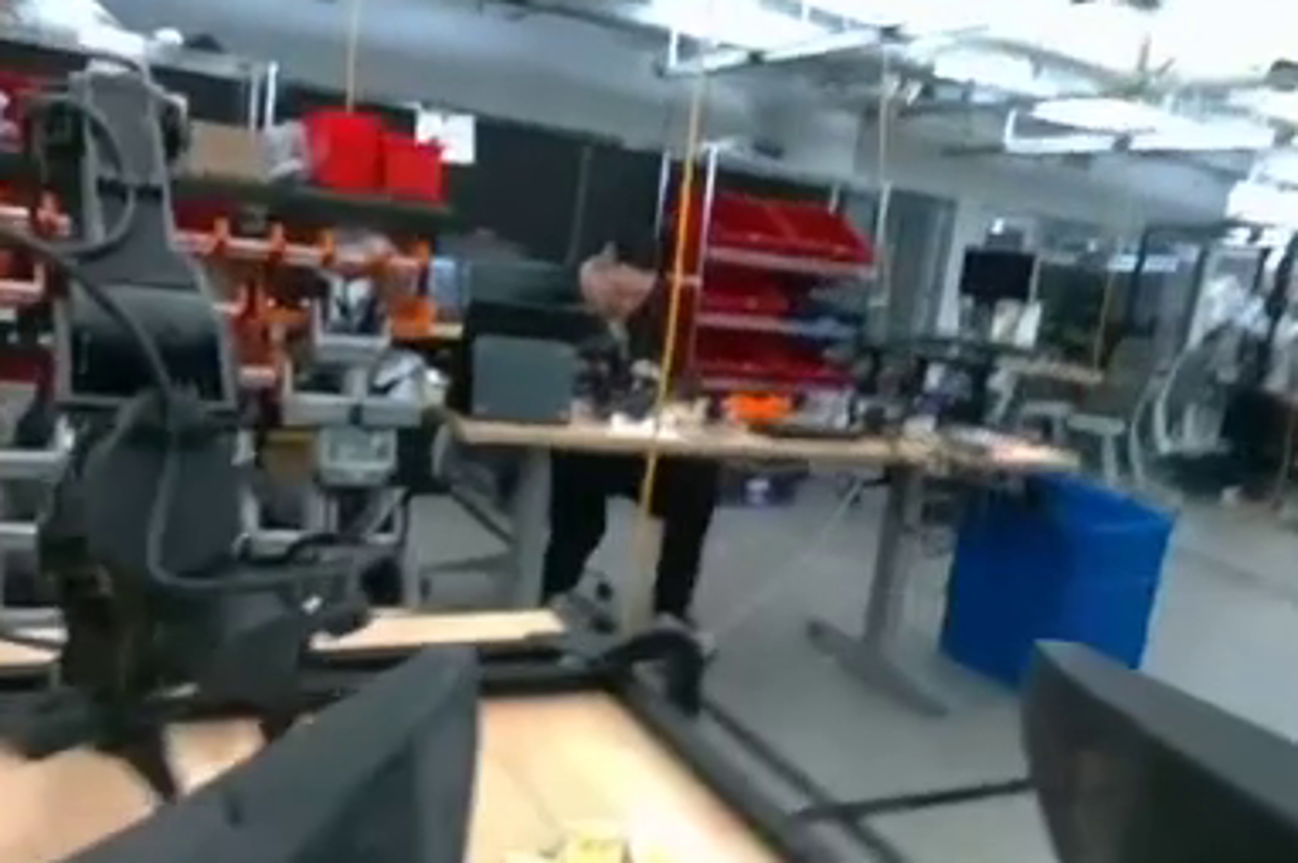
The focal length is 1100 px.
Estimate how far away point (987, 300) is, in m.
5.808
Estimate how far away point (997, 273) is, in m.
5.810
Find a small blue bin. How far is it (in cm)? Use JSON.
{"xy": [1058, 541], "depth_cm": 334.0}
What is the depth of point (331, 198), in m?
2.302
